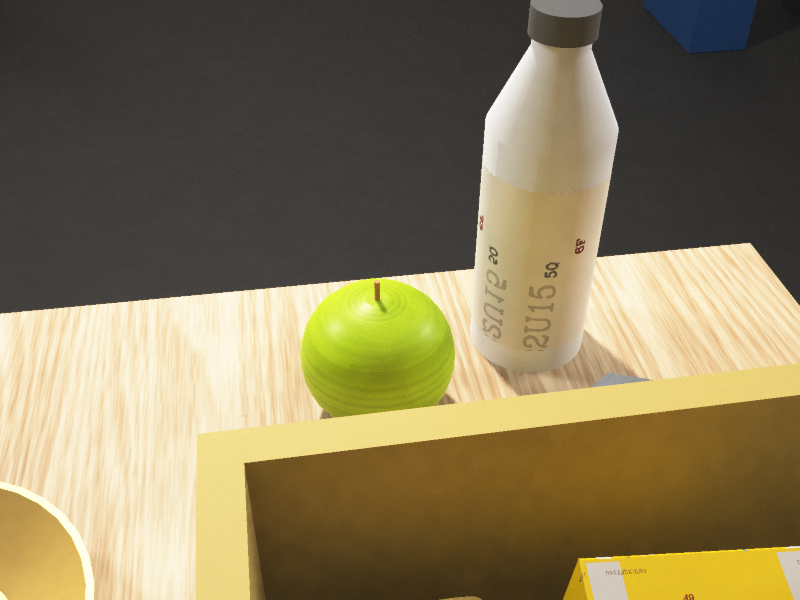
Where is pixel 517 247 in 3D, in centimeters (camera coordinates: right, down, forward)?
(5.5, -2.5, 42.5)

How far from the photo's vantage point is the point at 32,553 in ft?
1.206

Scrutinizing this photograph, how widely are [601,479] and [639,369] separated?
18.3cm

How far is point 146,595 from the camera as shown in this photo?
0.369 m

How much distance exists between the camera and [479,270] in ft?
1.497

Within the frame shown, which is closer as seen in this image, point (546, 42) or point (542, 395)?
point (542, 395)

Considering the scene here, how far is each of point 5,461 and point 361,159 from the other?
1467 millimetres

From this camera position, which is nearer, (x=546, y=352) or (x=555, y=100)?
(x=555, y=100)

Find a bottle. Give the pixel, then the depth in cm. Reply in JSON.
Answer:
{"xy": [543, 194], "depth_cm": 40.3}

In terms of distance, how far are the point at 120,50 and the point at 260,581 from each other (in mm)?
2175

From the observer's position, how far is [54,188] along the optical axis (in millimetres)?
1751

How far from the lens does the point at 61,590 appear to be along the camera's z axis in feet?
1.153

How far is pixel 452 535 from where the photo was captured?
308 millimetres

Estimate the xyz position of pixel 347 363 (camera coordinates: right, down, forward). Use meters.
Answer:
(-0.023, 0.028, 0.398)

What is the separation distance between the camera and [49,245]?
63.20 inches

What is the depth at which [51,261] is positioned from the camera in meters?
1.569

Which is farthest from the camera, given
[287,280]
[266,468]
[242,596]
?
[287,280]

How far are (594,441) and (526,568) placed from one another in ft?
0.220
